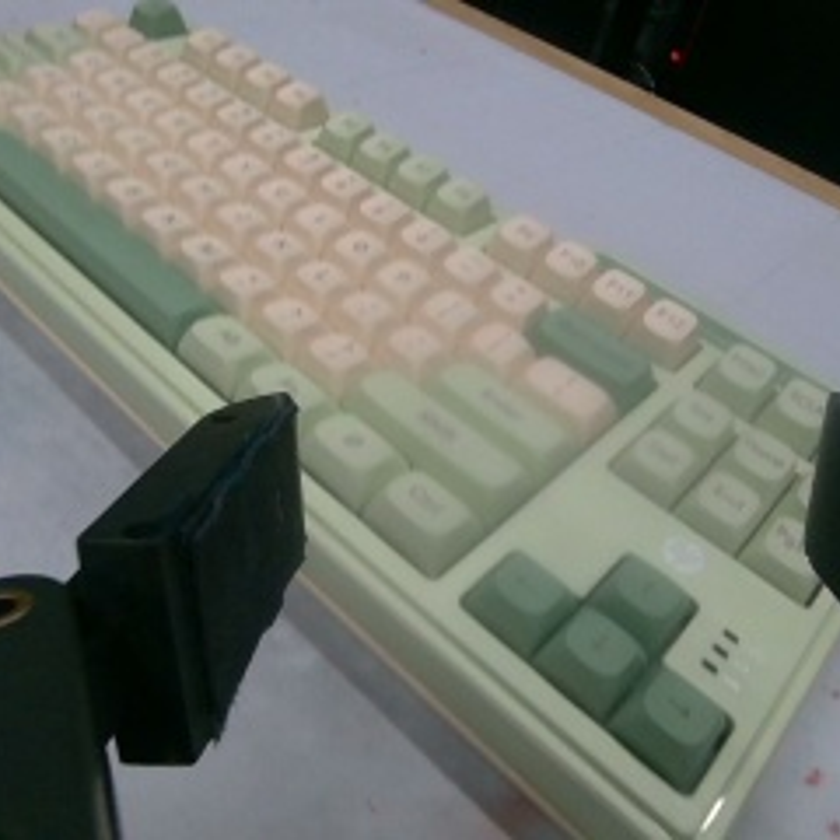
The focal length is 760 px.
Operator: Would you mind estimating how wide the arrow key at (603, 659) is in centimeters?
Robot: The breadth of the arrow key at (603, 659) is about 1.7 centimetres.
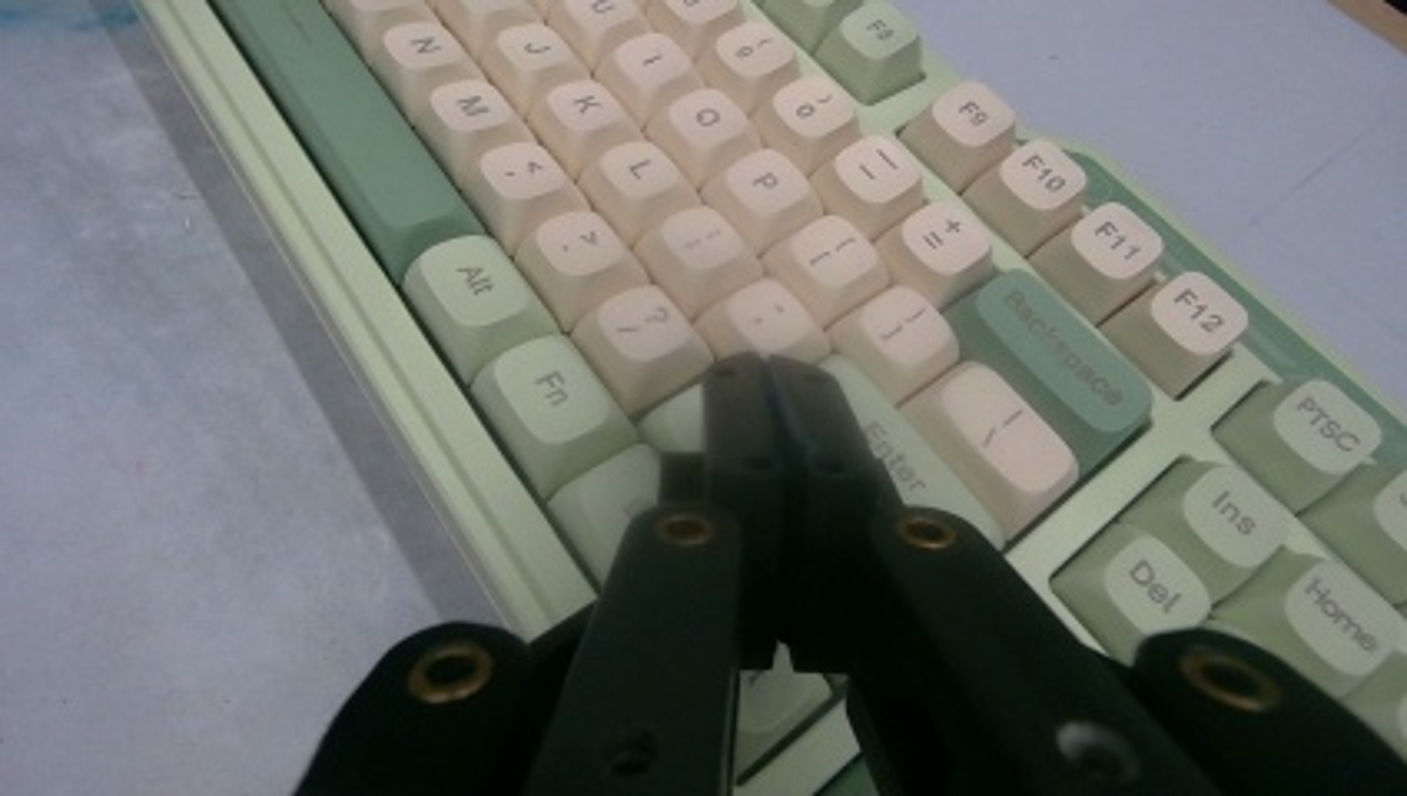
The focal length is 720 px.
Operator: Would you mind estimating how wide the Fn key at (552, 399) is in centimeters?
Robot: The breadth of the Fn key at (552, 399) is about 1.7 centimetres.
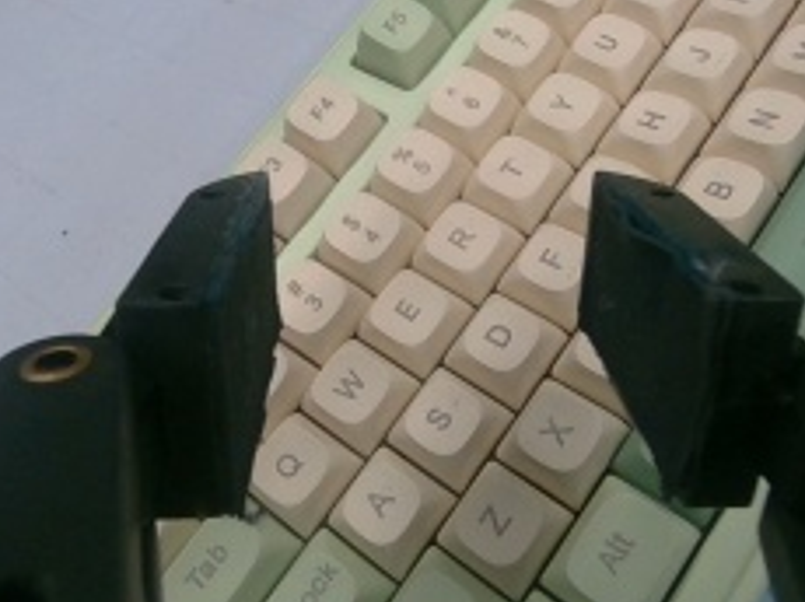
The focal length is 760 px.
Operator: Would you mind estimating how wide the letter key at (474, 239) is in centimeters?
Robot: The breadth of the letter key at (474, 239) is about 1.7 centimetres.
